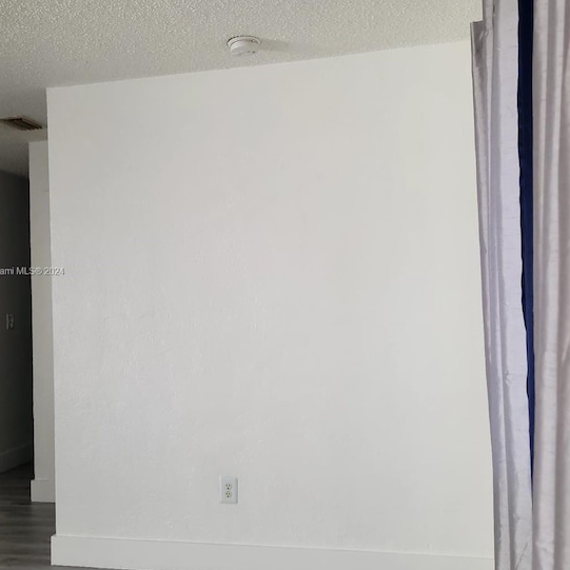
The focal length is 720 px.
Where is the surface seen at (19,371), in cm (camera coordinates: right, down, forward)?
(-224, 73, 604)

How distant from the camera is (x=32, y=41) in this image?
293 centimetres

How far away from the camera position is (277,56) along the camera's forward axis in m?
3.25

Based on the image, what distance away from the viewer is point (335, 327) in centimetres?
330

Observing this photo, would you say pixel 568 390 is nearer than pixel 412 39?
Yes

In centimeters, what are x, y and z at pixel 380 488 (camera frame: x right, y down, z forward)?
(43, 91, 325)

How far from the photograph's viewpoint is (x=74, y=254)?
3594 mm

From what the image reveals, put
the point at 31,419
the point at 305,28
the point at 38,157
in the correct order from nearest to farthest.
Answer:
the point at 305,28 → the point at 38,157 → the point at 31,419

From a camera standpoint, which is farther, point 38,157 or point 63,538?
point 38,157

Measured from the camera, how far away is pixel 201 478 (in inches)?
135

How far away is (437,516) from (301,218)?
1457 millimetres

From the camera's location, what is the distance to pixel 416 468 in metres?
3.22

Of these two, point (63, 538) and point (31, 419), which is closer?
point (63, 538)

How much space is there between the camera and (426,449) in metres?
3.22

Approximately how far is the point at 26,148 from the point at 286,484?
306 centimetres

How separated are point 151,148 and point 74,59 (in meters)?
0.54

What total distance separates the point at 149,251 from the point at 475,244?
1.53 metres

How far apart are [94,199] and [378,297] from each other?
149cm

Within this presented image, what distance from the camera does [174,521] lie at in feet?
11.3

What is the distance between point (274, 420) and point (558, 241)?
2440 mm

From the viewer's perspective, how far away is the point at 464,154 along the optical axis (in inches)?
125

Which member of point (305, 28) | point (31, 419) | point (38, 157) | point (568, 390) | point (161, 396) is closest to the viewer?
point (568, 390)

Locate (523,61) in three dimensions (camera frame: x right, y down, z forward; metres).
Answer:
(0.49, -0.46, 1.49)
